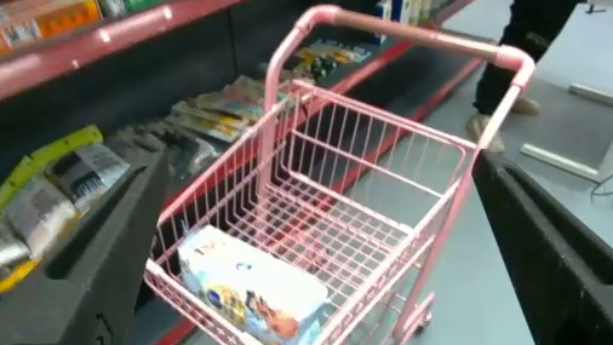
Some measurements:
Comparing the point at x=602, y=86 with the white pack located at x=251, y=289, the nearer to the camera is the white pack located at x=251, y=289.
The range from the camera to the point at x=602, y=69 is 2.2 meters.
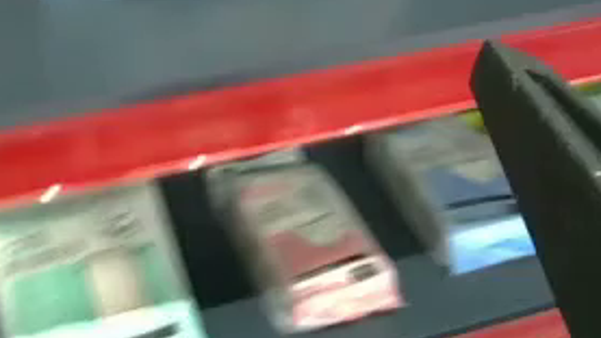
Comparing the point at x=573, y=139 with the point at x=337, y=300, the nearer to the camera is the point at x=573, y=139.
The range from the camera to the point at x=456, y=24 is 0.4 meters.
